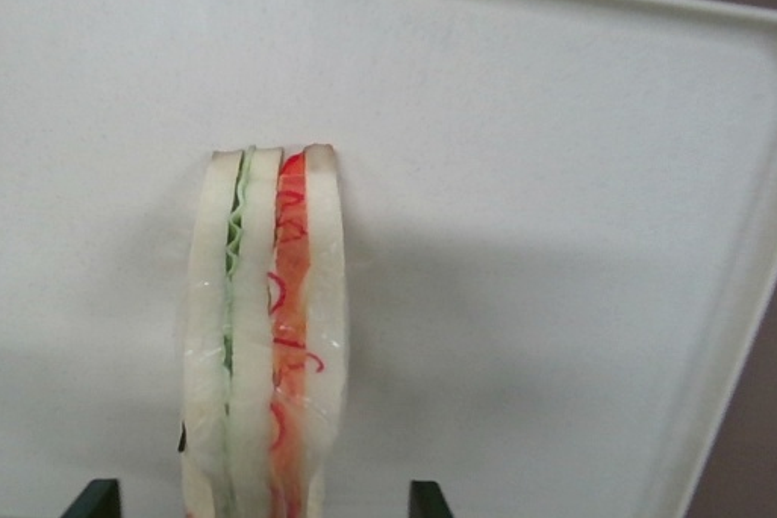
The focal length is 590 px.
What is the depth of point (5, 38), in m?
0.207
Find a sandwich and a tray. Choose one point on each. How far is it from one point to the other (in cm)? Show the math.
Sandwich: at (264, 393), depth ≈ 16.5 cm
Tray: at (552, 165), depth ≈ 22.7 cm
Offset in the image plane ≈ 13.2 cm
Depth offset = 22.7 − 16.5 = 6.2 cm
Straight-line distance = √(offset in the image plane² + depth offset²) = √(13.2² + 6.2²) = 14.6 cm
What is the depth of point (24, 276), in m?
0.234
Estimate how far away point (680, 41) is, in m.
0.214
